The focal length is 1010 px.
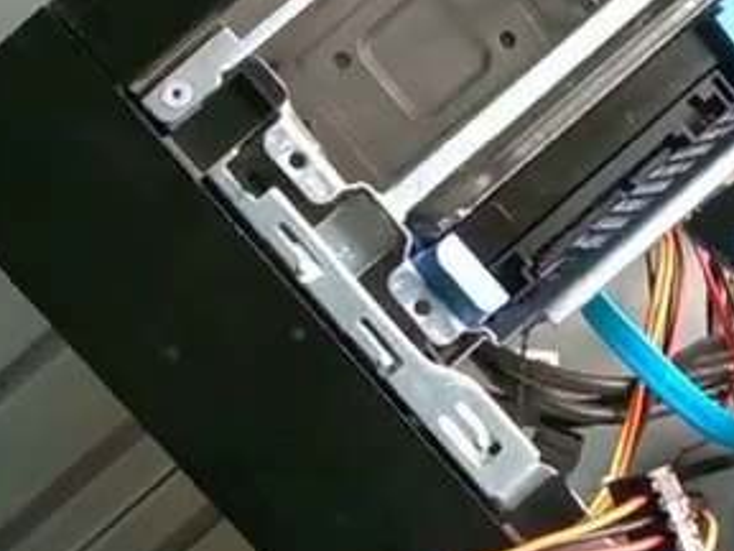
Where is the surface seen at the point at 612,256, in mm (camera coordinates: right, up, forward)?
(50, 4, 203)

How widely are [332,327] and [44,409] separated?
0.205 m

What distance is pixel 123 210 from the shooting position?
0.174 metres

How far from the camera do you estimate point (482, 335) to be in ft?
0.658

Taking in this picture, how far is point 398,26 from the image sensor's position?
0.347 metres

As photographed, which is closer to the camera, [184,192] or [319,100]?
[184,192]

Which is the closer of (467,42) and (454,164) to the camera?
(454,164)

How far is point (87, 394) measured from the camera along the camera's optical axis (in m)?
0.354

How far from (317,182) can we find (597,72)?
62 mm

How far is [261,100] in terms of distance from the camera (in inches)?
7.03

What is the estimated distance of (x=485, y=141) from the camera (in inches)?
7.72

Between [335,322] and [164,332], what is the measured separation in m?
0.030

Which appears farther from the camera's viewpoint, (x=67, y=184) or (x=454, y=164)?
(x=454, y=164)

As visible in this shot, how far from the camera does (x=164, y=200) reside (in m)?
0.175

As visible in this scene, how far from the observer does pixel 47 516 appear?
0.355 meters

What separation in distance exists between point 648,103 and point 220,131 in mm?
84

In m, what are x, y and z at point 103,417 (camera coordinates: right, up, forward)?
(-0.091, -0.049, 0.354)

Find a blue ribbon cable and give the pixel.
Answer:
(719,424)
